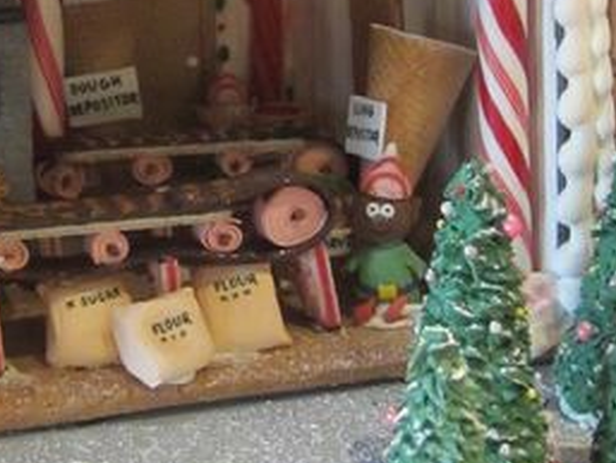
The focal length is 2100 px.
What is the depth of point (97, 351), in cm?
108.6
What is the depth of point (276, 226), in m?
1.12
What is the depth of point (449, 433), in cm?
88.8
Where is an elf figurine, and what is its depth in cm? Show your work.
Location: (384, 245)
Edge pixels: (384, 322), (387, 149)
Apparent span = sqrt((387 - 384)^2 + (322 - 149)^2) = 173 px
Actual span ≈ 9.4 cm
Depth = focal length * actual span / apparent span = 2100 * 9.4 / 173 = 114.1 cm
